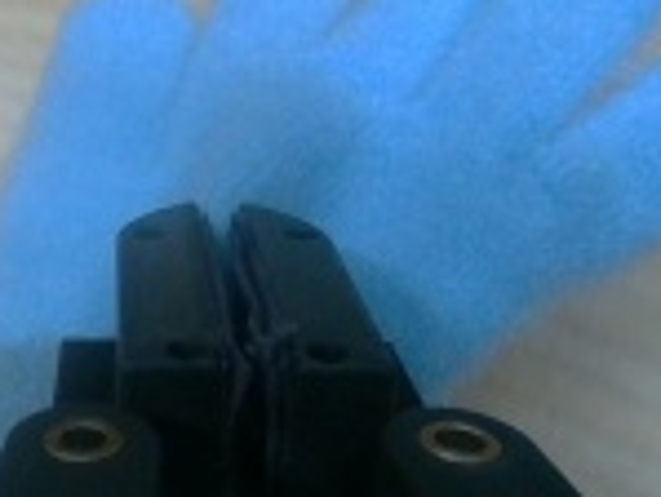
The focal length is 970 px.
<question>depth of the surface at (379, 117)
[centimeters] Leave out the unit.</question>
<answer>15.4</answer>
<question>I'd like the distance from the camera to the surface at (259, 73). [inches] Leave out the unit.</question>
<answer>6.4</answer>
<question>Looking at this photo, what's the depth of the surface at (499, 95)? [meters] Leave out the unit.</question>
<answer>0.157</answer>
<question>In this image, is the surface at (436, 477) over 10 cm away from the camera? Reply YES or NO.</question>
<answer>NO</answer>
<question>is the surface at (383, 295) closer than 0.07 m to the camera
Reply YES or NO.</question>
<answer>NO</answer>
